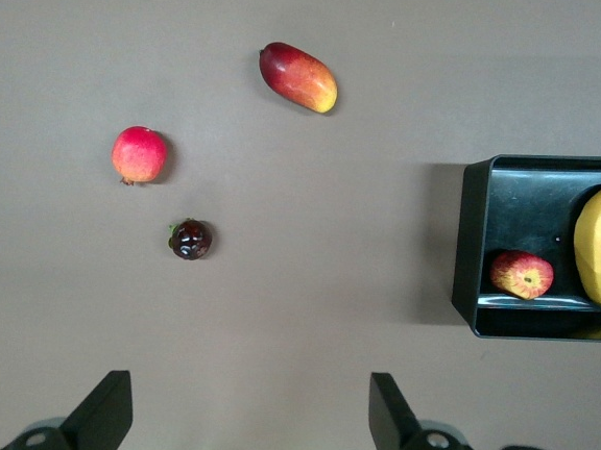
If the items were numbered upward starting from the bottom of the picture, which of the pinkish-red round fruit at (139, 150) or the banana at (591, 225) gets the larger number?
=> The pinkish-red round fruit
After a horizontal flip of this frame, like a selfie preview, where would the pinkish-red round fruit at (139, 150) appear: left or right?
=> Right
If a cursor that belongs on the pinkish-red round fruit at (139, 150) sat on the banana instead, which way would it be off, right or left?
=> Right
